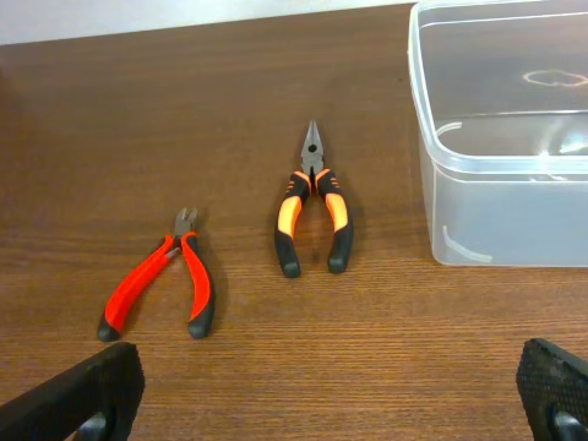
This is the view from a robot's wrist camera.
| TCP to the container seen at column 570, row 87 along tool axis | 0.264 meters |
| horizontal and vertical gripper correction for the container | right 0.192 meters, then up 0.029 meters |
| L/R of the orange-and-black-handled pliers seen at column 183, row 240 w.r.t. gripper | left |
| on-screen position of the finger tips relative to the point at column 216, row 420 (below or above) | above |
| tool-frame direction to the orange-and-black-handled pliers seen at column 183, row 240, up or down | down |
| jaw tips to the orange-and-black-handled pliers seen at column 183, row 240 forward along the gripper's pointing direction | 0.175 meters |
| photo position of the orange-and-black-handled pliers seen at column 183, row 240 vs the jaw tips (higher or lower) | higher |
